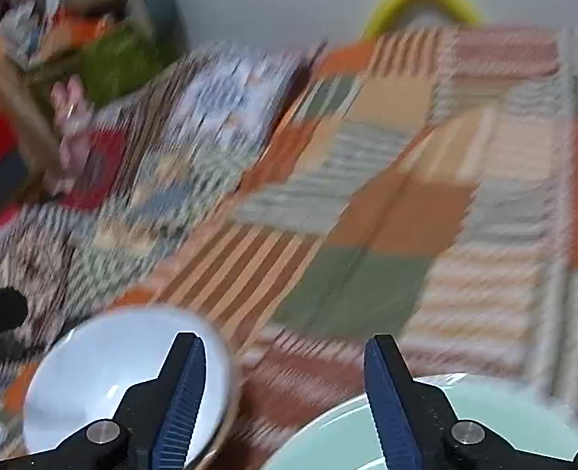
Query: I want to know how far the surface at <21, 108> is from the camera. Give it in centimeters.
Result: 143.7 cm
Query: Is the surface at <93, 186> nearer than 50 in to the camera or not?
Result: yes
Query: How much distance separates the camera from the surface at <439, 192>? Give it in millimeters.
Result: 412 mm
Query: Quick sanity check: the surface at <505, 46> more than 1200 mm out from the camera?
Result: no
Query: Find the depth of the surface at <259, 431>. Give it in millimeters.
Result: 262 mm
